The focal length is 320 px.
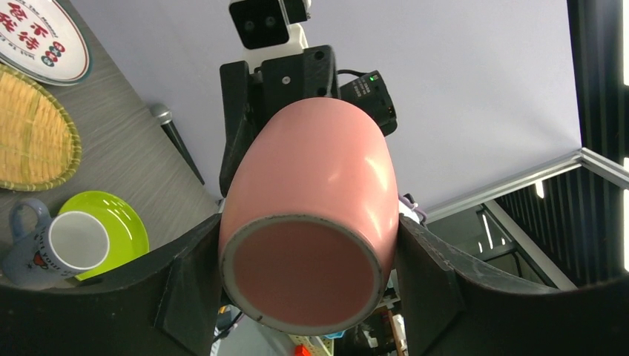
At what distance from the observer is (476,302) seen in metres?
0.068

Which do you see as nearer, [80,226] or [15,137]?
[80,226]

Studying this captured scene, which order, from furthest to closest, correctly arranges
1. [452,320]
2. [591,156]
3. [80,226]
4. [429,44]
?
[591,156], [429,44], [80,226], [452,320]

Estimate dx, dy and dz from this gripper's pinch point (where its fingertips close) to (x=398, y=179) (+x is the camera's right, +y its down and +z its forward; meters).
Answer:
(0.232, -0.015, 0.724)

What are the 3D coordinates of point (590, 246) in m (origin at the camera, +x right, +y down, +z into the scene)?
(2.842, 0.700, 3.271)

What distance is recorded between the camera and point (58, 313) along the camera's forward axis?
4.8 centimetres

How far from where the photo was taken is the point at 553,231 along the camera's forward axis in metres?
3.878

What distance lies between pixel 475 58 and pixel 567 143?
0.362 meters

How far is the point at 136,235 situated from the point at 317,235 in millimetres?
523

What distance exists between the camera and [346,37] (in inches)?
27.43

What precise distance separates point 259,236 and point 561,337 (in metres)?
0.078

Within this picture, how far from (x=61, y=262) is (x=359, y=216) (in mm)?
357

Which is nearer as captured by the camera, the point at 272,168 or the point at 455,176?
the point at 272,168

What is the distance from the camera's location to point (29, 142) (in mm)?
423

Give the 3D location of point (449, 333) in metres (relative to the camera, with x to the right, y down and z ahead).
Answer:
(0.035, 0.040, 0.082)

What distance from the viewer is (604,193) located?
111.33 inches

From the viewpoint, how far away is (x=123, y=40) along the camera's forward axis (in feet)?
2.263

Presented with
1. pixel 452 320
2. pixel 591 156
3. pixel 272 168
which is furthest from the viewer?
pixel 591 156

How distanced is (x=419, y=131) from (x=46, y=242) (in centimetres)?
74.6

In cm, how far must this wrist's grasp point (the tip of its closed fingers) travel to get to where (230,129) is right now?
9.5

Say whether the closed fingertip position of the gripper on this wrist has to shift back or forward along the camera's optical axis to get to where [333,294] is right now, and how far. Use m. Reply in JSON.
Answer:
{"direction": "back", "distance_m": 0.034}

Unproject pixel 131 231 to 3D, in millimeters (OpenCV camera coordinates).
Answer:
(-301, 87, 523)

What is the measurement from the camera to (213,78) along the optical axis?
735 mm

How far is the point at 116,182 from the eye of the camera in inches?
21.65

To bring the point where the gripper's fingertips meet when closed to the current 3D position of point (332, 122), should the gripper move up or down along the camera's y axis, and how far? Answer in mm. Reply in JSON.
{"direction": "up", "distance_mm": 43}

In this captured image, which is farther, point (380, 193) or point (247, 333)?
point (247, 333)

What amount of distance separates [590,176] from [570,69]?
2973 millimetres
